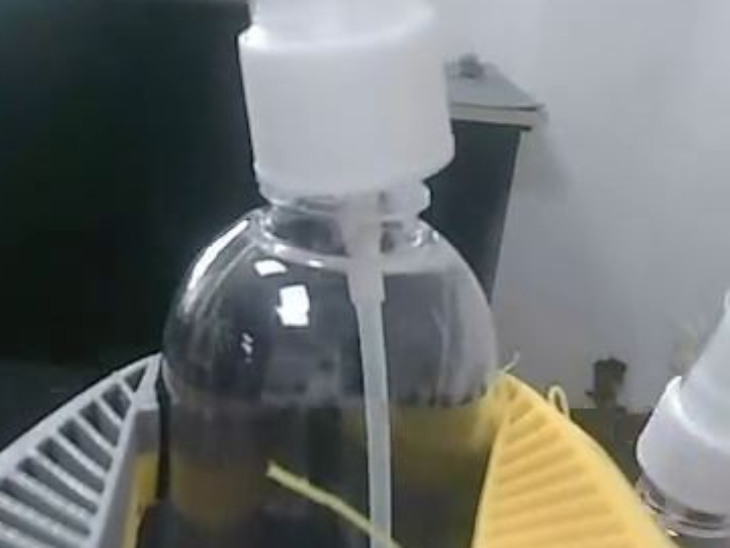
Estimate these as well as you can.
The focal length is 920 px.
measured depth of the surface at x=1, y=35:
52.0 cm
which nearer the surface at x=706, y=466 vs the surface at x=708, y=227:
the surface at x=706, y=466
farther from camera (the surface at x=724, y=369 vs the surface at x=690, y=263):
the surface at x=690, y=263
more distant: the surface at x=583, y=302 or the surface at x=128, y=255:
the surface at x=583, y=302
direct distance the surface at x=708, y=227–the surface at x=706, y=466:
133.4 cm
